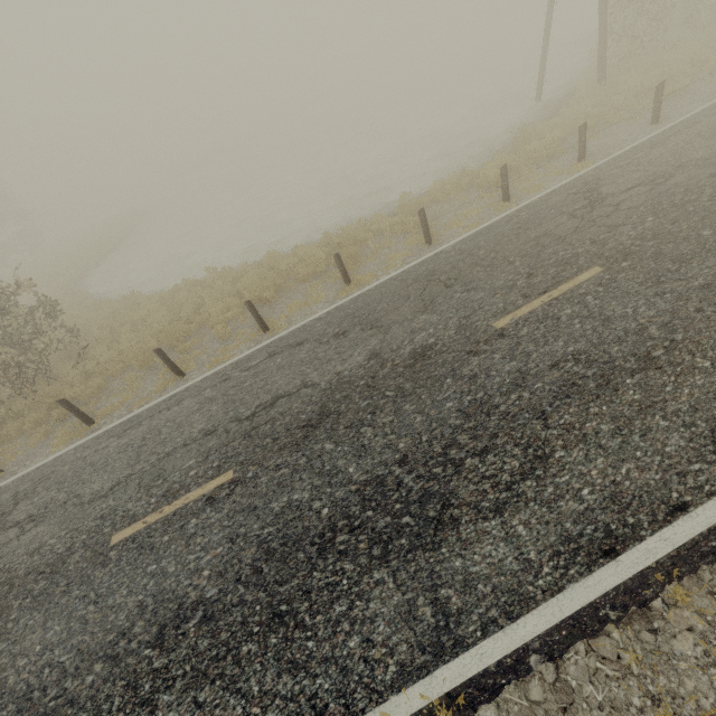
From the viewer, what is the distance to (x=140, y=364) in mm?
10750

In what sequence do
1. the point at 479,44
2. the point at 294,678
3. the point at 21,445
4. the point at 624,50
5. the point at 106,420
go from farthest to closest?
the point at 479,44
the point at 624,50
the point at 21,445
the point at 106,420
the point at 294,678

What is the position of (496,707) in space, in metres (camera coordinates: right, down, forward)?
(1.24, 3.13, 3.20)

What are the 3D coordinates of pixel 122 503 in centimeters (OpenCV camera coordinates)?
(-422, 262, 642)

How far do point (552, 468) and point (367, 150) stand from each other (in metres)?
24.6

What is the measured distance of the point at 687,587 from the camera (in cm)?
332

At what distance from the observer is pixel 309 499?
5.14 metres

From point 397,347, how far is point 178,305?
30.4 ft

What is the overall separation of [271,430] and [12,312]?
11594 millimetres

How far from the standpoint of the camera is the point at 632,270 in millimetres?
6145

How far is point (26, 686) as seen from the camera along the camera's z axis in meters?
4.62

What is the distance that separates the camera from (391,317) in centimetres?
772

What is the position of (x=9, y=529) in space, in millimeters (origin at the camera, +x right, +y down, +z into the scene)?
(-6871, 3386, 7059)

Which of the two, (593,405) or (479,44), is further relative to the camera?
(479,44)

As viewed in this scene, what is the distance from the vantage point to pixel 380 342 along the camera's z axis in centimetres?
716

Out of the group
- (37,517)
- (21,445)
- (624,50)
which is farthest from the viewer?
(624,50)

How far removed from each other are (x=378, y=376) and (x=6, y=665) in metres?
6.69

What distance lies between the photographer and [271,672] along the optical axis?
3.83 meters

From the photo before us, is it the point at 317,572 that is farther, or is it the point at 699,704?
the point at 317,572

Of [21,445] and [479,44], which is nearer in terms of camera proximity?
[21,445]
